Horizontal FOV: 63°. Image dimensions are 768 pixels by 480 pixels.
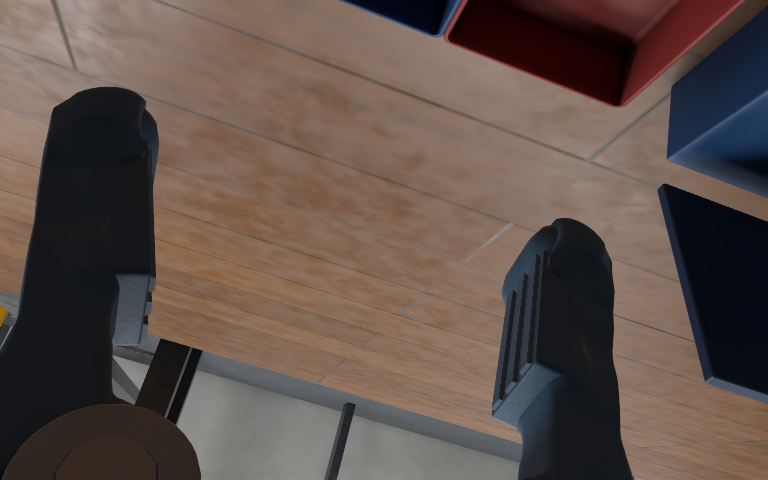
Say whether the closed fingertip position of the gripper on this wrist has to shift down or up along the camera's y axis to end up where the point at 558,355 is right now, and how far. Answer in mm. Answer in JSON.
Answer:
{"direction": "down", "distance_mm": 25}

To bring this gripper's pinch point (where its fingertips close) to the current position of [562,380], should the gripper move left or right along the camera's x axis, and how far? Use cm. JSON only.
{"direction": "right", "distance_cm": 3.4}

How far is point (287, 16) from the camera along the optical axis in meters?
0.449

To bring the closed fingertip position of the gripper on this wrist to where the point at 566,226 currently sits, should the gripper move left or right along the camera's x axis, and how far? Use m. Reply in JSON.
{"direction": "right", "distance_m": 0.041}

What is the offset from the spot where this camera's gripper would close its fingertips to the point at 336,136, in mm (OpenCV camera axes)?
(-37, -88, 456)

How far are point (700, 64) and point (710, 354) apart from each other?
0.191 m

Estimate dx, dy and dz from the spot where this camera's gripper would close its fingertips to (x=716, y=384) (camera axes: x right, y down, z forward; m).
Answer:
(0.165, 0.076, 0.177)

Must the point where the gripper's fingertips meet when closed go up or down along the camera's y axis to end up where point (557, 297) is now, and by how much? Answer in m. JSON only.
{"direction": "down", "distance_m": 0.017}

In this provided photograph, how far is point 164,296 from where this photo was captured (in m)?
1.294

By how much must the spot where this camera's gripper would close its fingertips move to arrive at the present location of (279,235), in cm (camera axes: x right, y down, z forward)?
(-13.1, 0.1, 71.2)

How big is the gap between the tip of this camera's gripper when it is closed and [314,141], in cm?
48.4

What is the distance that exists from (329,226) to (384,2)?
426 mm

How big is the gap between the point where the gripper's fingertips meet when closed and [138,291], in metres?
0.048

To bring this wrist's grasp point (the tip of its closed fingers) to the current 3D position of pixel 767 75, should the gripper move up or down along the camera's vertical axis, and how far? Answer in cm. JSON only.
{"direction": "up", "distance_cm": 7.8}

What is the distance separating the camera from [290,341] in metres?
1.393

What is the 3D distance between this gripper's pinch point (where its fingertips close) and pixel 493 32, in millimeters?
292

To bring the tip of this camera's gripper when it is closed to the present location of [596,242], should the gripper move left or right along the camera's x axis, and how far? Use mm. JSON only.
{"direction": "right", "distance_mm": 47}

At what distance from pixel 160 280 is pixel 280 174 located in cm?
61.7

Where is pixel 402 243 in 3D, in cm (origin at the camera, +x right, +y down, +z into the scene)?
(2.2, 0.4, 76.2)

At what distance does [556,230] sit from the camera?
0.120m
